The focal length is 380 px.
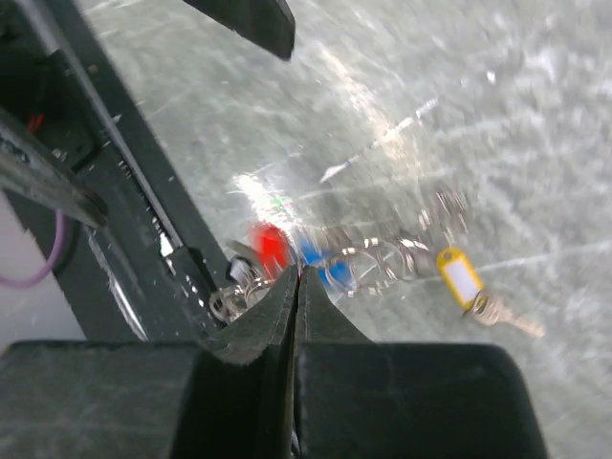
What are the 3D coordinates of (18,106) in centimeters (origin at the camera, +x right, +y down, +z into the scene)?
(-27.2, -11.2, 34.4)

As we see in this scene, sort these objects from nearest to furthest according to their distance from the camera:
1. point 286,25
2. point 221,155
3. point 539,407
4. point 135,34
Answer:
point 286,25 → point 539,407 → point 221,155 → point 135,34

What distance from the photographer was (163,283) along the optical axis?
0.333m

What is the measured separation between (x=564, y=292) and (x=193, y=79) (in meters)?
0.346

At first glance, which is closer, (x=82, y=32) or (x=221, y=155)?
(x=221, y=155)

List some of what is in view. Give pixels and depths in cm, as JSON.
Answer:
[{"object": "yellow-tagged key", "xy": [460, 277], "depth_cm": 27.9}]

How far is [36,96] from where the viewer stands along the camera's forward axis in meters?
0.353

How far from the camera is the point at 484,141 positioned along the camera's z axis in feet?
0.923

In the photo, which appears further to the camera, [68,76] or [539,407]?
[68,76]

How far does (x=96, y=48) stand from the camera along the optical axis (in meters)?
0.362

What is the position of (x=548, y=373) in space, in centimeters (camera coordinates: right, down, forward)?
(16.8, 10.4, 26.5)

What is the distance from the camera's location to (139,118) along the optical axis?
0.349 metres

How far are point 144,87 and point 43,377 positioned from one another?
0.372 m

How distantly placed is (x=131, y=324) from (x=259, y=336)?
11.90 inches

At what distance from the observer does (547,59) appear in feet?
0.900

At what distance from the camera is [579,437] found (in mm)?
260

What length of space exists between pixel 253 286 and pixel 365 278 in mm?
93

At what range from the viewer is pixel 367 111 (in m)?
0.301
